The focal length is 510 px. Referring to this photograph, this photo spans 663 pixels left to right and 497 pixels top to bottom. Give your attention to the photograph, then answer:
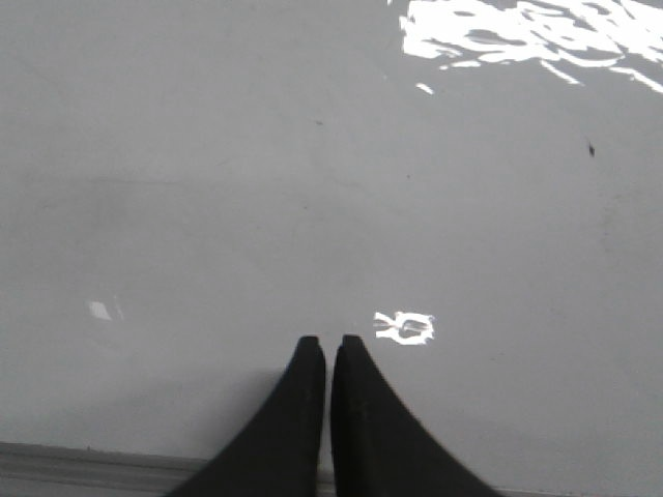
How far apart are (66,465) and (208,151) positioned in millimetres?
93

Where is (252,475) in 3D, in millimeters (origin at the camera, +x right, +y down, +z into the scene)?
(-10, 31, 64)

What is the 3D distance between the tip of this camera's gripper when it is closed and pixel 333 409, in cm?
1.4

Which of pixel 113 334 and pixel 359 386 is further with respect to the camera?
pixel 113 334

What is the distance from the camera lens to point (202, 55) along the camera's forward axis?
5.83 inches

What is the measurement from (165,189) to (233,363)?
5.3 cm

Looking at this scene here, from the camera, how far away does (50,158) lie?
147mm

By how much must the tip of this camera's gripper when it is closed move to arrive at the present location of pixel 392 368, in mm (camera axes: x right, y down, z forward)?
(17, 6, 24)

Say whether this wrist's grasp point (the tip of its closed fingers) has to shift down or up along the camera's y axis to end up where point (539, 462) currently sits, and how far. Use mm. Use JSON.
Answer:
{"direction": "down", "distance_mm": 30}

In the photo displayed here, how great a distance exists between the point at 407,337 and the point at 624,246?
0.211 feet

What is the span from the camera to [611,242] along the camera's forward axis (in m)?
0.142

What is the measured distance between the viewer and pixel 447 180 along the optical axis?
0.144m

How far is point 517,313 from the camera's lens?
141 mm

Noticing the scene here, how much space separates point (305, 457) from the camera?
7.0 cm

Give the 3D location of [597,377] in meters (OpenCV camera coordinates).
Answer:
(0.071, 0.040, 0.139)

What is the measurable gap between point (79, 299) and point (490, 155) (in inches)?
4.82

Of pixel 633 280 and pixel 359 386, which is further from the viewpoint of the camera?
pixel 633 280

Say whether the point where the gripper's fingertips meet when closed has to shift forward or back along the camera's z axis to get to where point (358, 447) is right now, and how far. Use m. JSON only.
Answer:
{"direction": "back", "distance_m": 0.044}

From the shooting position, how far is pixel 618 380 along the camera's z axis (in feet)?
0.455

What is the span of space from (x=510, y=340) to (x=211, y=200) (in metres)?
0.092

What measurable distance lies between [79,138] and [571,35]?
0.145 m

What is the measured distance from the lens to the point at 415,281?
5.60 inches

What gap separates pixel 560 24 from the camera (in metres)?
0.151

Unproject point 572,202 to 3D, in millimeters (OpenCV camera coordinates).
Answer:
(67, -7, 143)
